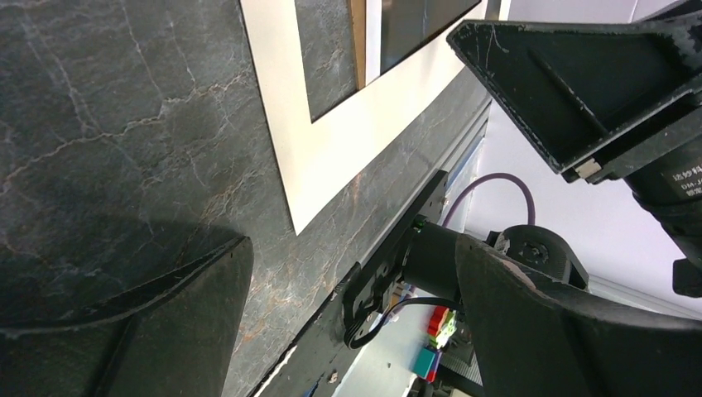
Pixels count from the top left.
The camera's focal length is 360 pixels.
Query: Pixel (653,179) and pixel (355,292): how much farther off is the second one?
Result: Just about 9.4 cm.
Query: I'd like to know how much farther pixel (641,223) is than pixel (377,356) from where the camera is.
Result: Estimated 12.1 cm.
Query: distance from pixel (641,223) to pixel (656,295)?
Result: They're about 14.2 cm apart.
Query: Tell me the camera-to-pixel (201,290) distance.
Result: 10.0 cm from the camera.
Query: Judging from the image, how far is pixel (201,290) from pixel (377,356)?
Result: roughly 34.5 cm
